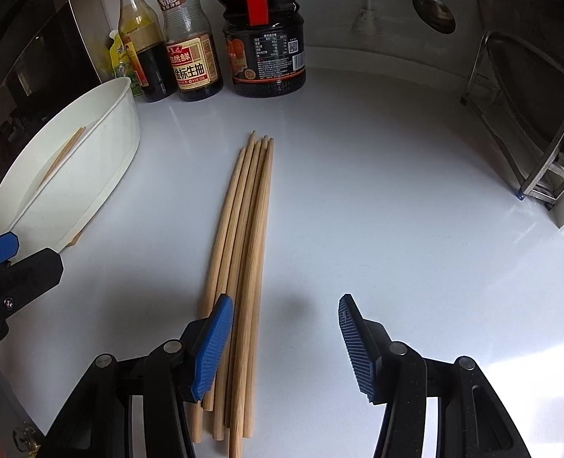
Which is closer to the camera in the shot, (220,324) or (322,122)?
(220,324)

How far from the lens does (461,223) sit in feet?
0.539

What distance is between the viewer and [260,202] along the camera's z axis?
7.02 inches

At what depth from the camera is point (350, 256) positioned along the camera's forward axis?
0.157 meters

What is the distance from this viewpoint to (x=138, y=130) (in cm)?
24.0

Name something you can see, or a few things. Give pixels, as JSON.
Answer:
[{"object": "metal rack", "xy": [528, 133]}, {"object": "ladle", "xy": [434, 7]}]

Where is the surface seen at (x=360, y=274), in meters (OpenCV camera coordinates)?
(0.051, 0.029, 0.150)

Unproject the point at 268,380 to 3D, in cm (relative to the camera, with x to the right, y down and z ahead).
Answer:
(-0.8, 8.6, 11.9)

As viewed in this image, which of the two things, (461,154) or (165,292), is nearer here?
(165,292)

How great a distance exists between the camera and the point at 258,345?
0.428ft

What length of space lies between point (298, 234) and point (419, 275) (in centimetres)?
9.1

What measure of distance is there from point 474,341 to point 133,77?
61.5cm

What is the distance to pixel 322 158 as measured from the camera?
21.0 centimetres

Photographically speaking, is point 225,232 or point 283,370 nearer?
point 283,370

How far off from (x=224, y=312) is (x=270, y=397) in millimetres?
60

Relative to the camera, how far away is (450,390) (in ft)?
0.174

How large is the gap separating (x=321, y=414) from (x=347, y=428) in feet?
0.061

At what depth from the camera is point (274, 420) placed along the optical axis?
105 mm
